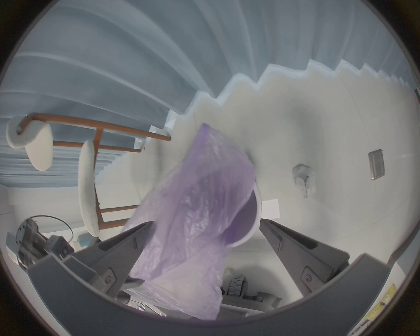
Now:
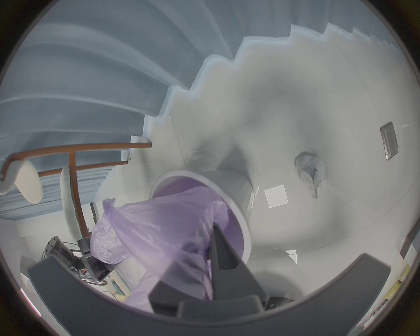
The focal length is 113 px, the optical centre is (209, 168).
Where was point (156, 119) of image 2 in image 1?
[179, 117]
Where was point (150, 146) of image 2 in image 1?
[169, 139]
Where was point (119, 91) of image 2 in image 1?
[158, 86]
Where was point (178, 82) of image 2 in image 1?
[207, 88]
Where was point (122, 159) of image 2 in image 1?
[135, 146]
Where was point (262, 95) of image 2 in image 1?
[274, 114]
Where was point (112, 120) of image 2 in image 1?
[141, 109]
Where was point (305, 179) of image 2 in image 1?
[299, 183]
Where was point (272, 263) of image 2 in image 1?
[263, 257]
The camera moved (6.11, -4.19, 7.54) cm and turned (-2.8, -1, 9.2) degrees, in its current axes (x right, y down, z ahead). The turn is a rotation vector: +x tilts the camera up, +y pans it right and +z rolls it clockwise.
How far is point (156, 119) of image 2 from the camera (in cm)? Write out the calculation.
Match in image 1: (179, 117)
Lens distortion: too large to triangulate
Depth ≈ 52.0 cm
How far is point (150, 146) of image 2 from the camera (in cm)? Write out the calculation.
Match in image 1: (169, 139)
Lens distortion: too large to triangulate
Depth ≈ 55.0 cm
